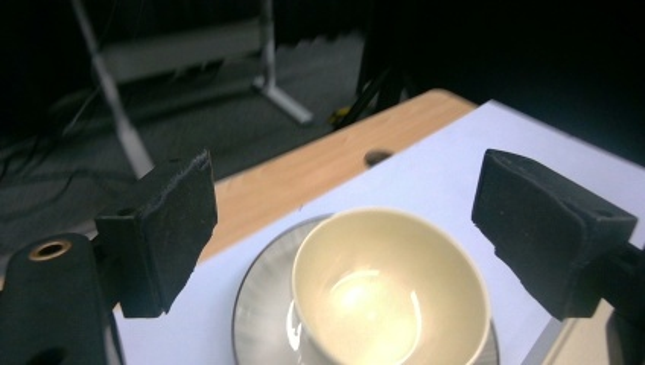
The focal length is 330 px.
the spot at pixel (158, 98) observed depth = 1.73 m
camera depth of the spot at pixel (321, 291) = 0.26 m
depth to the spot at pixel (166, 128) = 1.54 m
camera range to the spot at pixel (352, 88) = 1.97 m
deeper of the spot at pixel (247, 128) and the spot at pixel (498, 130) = The spot at pixel (247, 128)
